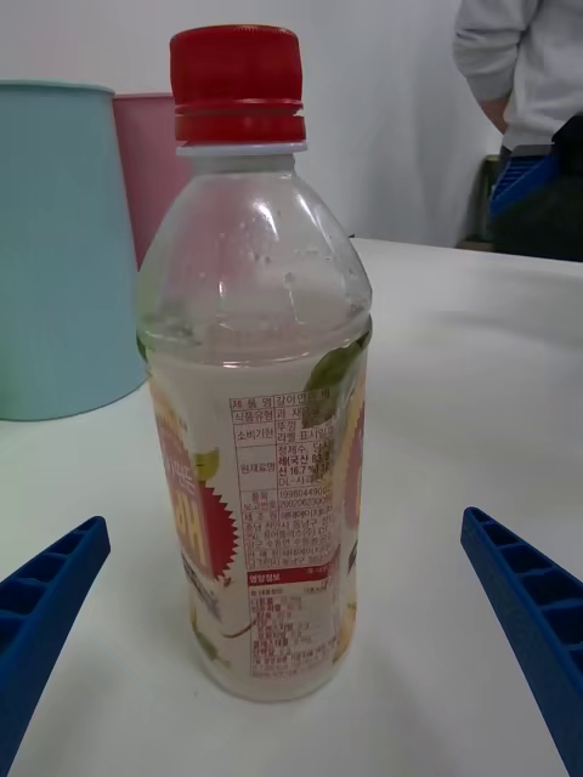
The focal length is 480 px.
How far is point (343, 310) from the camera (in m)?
0.119
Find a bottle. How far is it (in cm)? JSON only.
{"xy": [254, 328], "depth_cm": 11.2}
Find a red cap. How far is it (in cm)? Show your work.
Location: (236, 85)
Opposite edges: (173, 88), (301, 82)
Size in pixels = √((301 − 173)² + (88 − 82)²) = 128 px
True size ≈ 2.9 cm
Depth = focal length × true size ÷ size in pixels = 480 × 2.9 ÷ 128 = 10.9 cm
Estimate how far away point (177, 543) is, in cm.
25.3
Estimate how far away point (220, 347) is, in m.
0.113
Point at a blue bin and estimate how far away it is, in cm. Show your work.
Location: (67, 262)
Opposite edges: (72, 85), (72, 413)
Size in pixels = 413 − 85 = 328 px
True size ≈ 22.2 cm
Depth = focal length × true size ÷ size in pixels = 480 × 22.2 ÷ 328 = 32.5 cm
